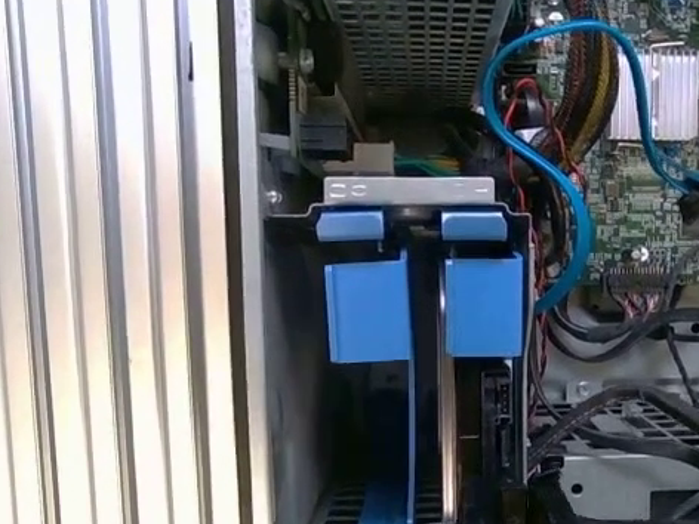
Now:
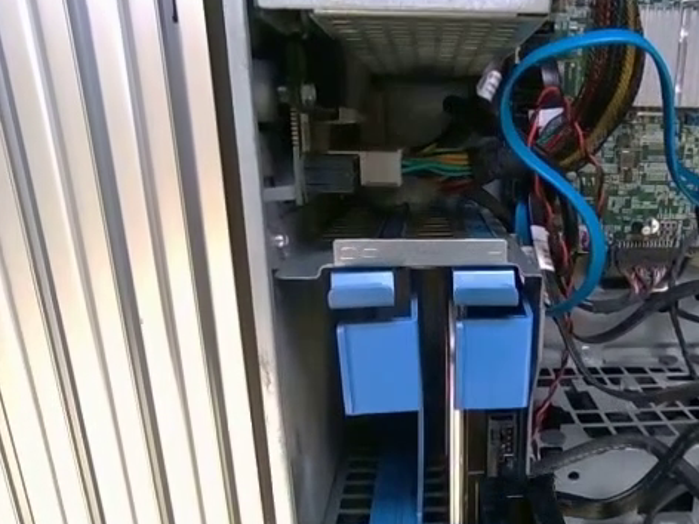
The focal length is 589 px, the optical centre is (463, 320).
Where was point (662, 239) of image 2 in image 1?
[652, 266]
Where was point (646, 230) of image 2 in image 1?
[636, 256]
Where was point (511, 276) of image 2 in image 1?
[499, 215]
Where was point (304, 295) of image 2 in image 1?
[293, 240]
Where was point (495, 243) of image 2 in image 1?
[482, 181]
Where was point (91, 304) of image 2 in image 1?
[81, 340]
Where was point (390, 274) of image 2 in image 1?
[379, 214]
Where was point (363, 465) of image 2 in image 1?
[352, 491]
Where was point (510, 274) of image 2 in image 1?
[498, 214]
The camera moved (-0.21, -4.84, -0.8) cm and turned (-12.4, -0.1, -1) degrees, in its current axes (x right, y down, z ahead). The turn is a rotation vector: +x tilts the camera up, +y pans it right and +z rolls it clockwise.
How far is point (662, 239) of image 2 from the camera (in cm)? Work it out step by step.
Match in image 1: (652, 266)
Lens distortion: small
Without the rotation = (652, 266) rotated by (12.4, 0.1, 1) degrees = (664, 136)
Parallax in y = 136 - 239 = -103 px
Pixels from centre = 136 - 320 = -184 px
Depth = (focal length · move down - pixels from centre · move ahead) / parallax = (589 · (-4.84) - (-184) · (-0.8)) / (-103) = (-2850.76 - 147.2) / (-103) = -2997.96 / (-103) = 29.1 cm
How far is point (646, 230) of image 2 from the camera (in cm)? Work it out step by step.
Match in image 1: (636, 256)
Lens distortion: small
Without the rotation = (636, 256) rotated by (12.4, 0.1, 1) degrees = (648, 125)
Parallax in y = 125 - 230 = -105 px
Pixels from centre = 125 - 320 = -195 px
Depth = (focal length · move down - pixels from centre · move ahead) / parallax = (589 · (-4.84) - (-195) · (-0.8)) / (-105) = (-2850.76 - 156) / (-105) = -3006.76 / (-105) = 28.6 cm
